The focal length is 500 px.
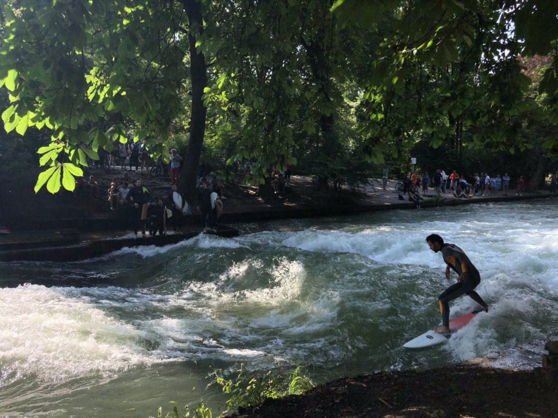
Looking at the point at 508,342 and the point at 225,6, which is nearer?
the point at 508,342

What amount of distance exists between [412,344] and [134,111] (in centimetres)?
479

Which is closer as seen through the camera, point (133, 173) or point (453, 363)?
point (453, 363)

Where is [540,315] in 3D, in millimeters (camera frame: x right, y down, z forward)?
(4219, 1716, 8016)

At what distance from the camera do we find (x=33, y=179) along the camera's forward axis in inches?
701

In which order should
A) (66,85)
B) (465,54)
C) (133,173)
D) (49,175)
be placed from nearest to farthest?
(49,175)
(66,85)
(465,54)
(133,173)

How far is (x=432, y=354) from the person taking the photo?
22.4 ft

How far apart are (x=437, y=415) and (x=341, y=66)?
6.49 meters

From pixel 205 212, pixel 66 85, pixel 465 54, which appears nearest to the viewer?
pixel 66 85

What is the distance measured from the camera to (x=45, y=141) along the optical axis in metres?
18.7

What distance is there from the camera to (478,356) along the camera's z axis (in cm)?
624

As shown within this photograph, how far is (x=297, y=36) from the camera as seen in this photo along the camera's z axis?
8039 mm

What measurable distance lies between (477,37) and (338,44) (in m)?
2.30

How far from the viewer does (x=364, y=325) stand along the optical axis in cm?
809

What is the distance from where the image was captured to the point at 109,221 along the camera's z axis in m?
17.5

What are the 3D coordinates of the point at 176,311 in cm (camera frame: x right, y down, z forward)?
(-186, 187, 907)

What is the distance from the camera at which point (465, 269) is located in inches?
284

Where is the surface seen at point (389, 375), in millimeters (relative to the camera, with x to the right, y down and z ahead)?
(1160, 1741, 5203)

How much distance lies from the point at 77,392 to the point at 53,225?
501 inches

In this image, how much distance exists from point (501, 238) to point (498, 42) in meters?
8.82

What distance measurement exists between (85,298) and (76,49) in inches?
220

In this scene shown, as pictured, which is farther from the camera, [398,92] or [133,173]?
[133,173]

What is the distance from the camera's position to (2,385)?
5.70 m
